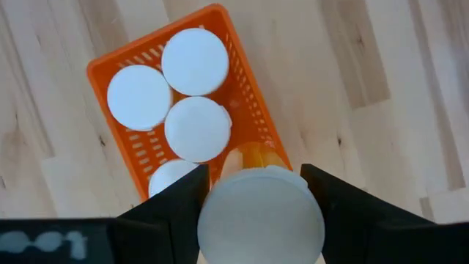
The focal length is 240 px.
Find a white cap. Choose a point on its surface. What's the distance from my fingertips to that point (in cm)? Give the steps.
Where the fingertips would meet: pixel (258, 176), depth ≈ 11.0 cm
White cap: pixel (194, 58), depth ≈ 15.8 cm
Ahead = object depth − fingertip depth = 15.8 − 11.0 = 4.8 cm
Right of the fingertips ≈ -3.8 cm
Down from the fingertips ≈ -7.0 cm
Total distance = √(ahead² + right² + down²) = √(4.8² + (-3.8)² + (-7.0)²) = 9.3 cm
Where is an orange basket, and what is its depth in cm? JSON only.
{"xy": [145, 150], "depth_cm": 19.8}
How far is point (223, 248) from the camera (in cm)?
8.0
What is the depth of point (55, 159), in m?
0.242
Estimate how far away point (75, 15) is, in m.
0.230
